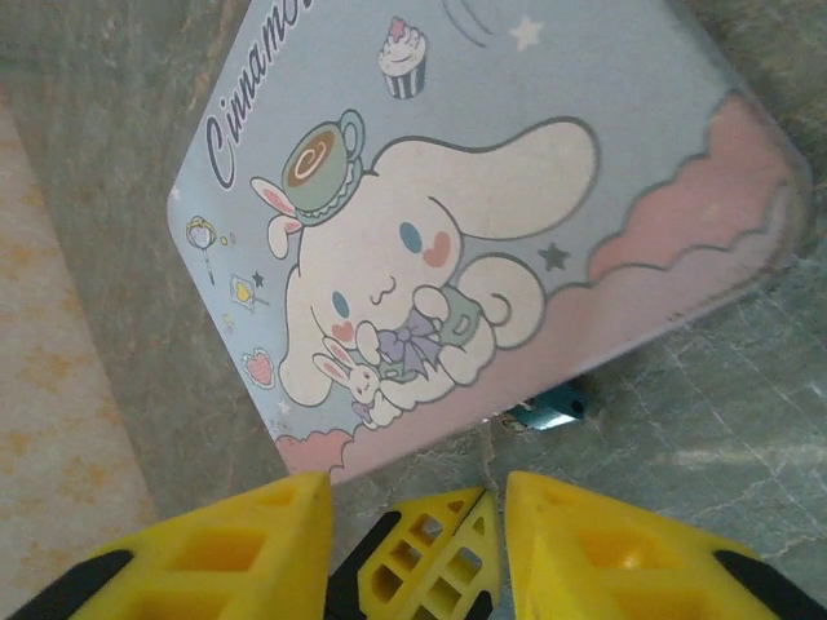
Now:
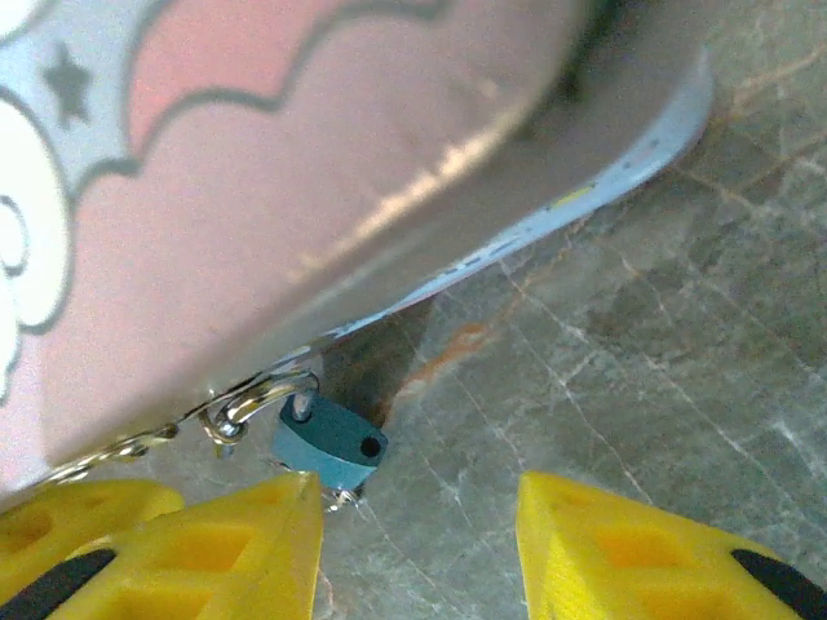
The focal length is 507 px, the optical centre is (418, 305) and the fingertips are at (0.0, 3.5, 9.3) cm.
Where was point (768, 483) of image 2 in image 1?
[803, 419]
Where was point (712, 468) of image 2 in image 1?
[769, 409]
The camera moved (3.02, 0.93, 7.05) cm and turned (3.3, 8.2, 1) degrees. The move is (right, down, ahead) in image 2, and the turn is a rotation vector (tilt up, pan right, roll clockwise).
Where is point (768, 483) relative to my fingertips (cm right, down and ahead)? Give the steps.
Same point in image 1: (803, 419)
Lens distortion: small
Without the rotation = (803, 419) rotated by (-3.3, -8.2, -1) degrees = (705, 433)
Disparity in x = 705 - 768 = -63 px
Pixels from centre = 705 - 418 = 287 px
Depth = (focal length * move right - pixels from centre * move ahead) / disparity = (507 * 3.02 - 287 * 7.05) / (-63) = (1531.14 - 2023.35) / (-63) = -492.21 / (-63) = 7.8 cm
Right of the camera = (x - centre x) * depth / focal length = (768 - 418) * 7.8 / 507 = 5.4 cm
Down from the camera = (y - centre y) * depth / focal length = (483 - 305) * 7.8 / 507 = 2.7 cm
Offset = (right, down, depth) - fingertips = (5.4, 2.7, 7.8) - (0.0, 3.5, 9.3) = (5.4, -0.8, -1.5) cm
Between the fingers? no
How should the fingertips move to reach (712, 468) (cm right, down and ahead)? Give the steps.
Same point in image 1: (769, 409)
Lens distortion: small
Without the rotation = (769, 409) rotated by (-3.3, -8.2, -1) degrees = (676, 425)
Disparity in y = 425 - 468 = -43 px
Pixels from centre = 425 - 305 = 120 px
Depth = (focal length * move down - pixels from centre * move ahead) / disparity = (507 * 0.93 - 120 * 7.05) / (-43) = (471.51 - 846) / (-43) = -374.49 / (-43) = 8.7 cm
Right of the camera = (x - centre x) * depth / focal length = (712 - 418) * 8.7 / 507 = 5.0 cm
Down from the camera = (y - centre y) * depth / focal length = (468 - 305) * 8.7 / 507 = 2.8 cm
Offset = (right, down, depth) - fingertips = (5.0, 2.8, 8.7) - (0.0, 3.5, 9.3) = (5.0, -0.7, -0.6) cm
Between the fingers? no
